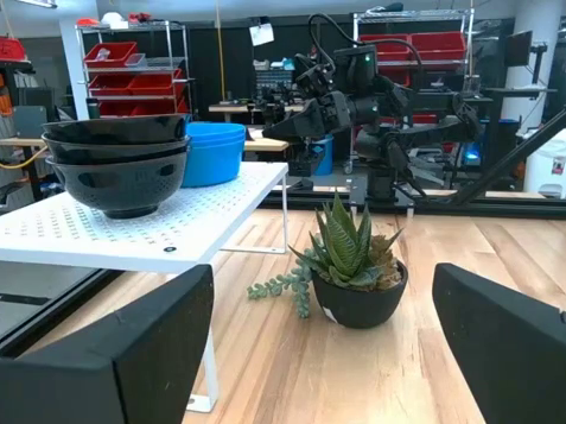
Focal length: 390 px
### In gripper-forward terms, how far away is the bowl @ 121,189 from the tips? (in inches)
7.8 in from the fingertips.

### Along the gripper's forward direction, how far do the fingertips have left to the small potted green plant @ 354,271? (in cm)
About 23.7 cm.

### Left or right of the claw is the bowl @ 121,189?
Pretty sure it's left.

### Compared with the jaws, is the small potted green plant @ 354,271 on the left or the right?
right

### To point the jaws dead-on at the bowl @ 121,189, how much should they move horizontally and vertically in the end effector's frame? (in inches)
In the gripper's own frame, pointing the fingers straight at the bowl @ 121,189 calls for a shift of 5.8 in to the left and 1.1 in down.

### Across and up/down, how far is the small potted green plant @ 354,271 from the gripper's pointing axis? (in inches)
Move the gripper 1.9 in to the right and 4.8 in down.

